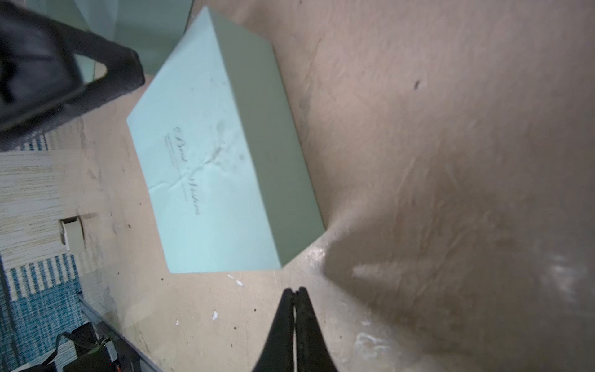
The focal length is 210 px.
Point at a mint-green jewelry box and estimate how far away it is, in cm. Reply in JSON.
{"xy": [209, 161], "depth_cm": 9.5}
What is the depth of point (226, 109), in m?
0.083
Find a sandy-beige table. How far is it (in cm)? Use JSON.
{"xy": [434, 144], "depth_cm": 7.3}
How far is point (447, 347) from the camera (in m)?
0.081
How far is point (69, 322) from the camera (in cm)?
55.3
